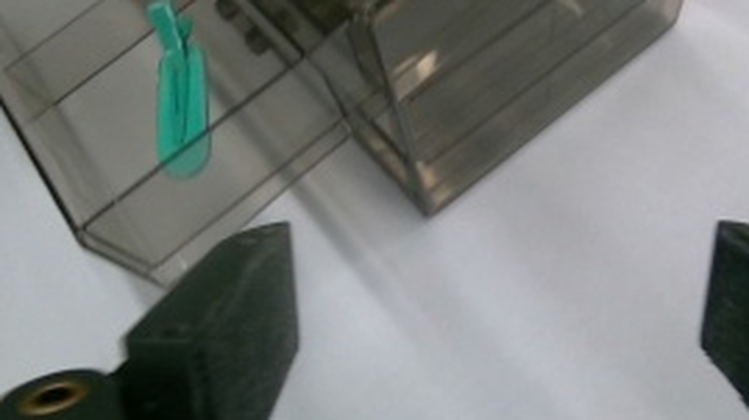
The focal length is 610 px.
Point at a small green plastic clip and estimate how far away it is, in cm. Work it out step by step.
Position in the image: (182, 115)
Edge pixels: (158, 90), (203, 87)
Size in pixels = sqrt((203 - 158)**2 + (90 - 87)**2) = 45 px
Physical size ~ 1.2 cm
Depth = focal length * physical size / size in pixels = 610 * 1.2 / 45 = 16.3 cm
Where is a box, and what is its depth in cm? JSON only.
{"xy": [410, 20], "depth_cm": 14.3}
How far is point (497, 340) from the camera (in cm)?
20.4
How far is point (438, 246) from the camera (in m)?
0.221
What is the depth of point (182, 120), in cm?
16.7
